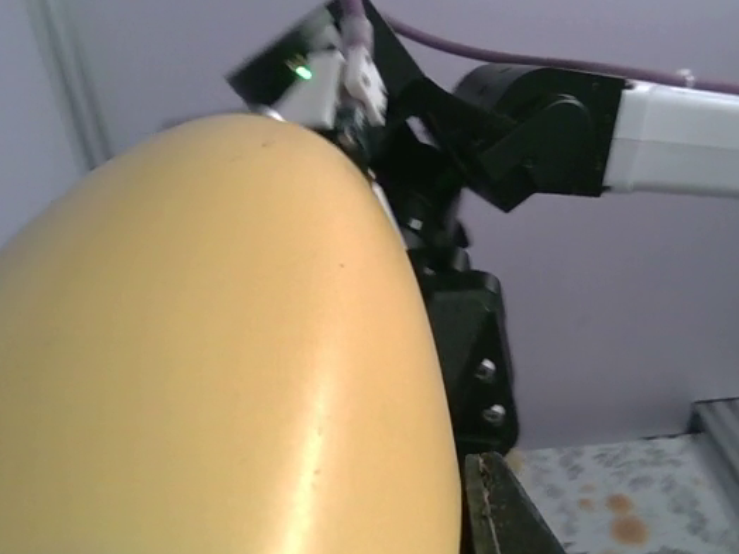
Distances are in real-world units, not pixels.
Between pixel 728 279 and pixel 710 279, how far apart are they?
2.4cm

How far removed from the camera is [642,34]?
0.65 meters

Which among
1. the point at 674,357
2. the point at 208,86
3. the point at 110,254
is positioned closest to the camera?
the point at 110,254

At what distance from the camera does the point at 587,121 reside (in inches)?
10.45

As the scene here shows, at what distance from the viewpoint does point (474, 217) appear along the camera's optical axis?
0.75 meters

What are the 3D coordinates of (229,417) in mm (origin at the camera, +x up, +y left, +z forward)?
(-15, 15, 67)

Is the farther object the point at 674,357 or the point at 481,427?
the point at 674,357

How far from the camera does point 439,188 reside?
11.06 inches

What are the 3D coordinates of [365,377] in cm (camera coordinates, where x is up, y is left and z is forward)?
(-1.3, 0.0, 7.9)

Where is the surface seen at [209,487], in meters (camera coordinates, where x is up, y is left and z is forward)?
(-0.021, 0.016, 0.062)

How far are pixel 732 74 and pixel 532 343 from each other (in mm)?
406

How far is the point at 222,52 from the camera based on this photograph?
705 mm

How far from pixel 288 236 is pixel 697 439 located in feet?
2.71

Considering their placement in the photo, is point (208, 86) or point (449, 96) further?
point (208, 86)

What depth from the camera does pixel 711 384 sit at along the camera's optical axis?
2.650 ft

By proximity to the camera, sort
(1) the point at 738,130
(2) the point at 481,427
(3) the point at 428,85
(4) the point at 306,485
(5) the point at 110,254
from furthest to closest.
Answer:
(1) the point at 738,130, (3) the point at 428,85, (2) the point at 481,427, (5) the point at 110,254, (4) the point at 306,485

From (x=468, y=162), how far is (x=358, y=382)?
212 millimetres

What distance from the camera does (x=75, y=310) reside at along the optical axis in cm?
7.7

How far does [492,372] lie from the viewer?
0.618ft

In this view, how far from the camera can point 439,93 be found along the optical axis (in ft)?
0.87

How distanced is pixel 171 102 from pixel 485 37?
371 mm

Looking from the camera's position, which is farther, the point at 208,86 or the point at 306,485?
the point at 208,86
